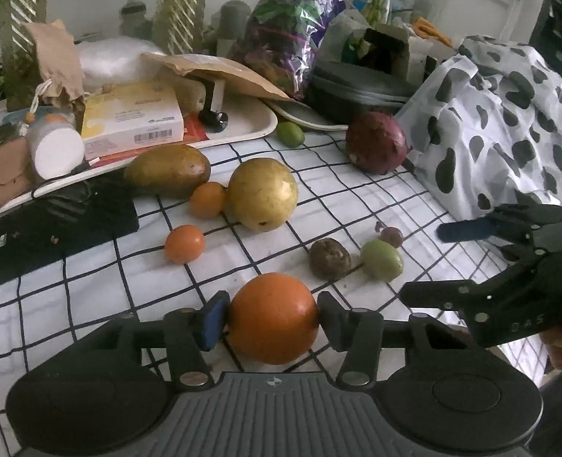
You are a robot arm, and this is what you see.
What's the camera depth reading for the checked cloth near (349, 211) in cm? 26.4
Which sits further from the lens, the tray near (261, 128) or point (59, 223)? tray near (261, 128)
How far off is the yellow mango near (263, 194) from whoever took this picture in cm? 19.0
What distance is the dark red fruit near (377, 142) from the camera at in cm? 28.2
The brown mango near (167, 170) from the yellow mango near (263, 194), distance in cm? 8.1
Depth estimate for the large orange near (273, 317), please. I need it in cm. 12.1
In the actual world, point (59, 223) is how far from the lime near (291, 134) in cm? 25.6
